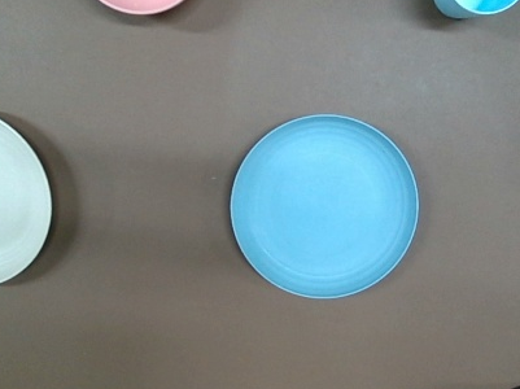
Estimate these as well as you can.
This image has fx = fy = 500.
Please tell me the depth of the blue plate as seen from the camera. approx. 21.7 inches
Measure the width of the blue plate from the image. approx. 8.0 inches
